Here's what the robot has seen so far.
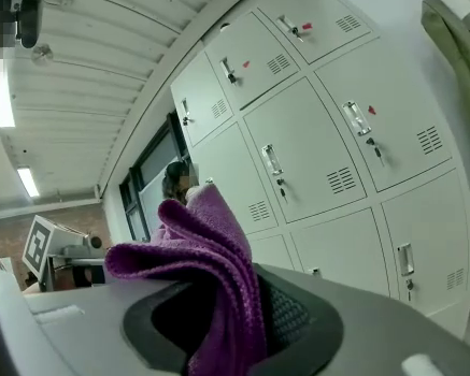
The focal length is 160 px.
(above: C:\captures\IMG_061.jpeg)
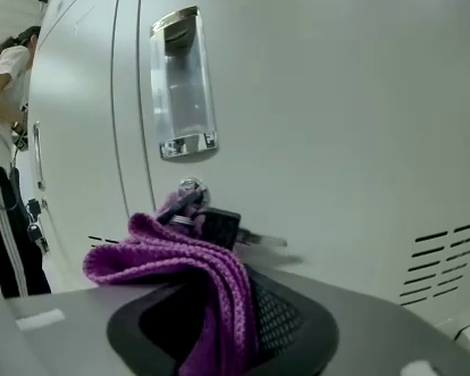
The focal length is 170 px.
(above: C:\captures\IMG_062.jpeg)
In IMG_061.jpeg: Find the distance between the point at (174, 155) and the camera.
Maybe 2.27m.
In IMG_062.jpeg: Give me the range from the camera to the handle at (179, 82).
0.10m.
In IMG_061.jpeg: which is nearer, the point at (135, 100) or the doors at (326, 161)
The doors at (326, 161) is closer to the camera.
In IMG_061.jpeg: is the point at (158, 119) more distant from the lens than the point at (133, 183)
No.
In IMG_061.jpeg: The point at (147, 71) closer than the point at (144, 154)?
Yes.
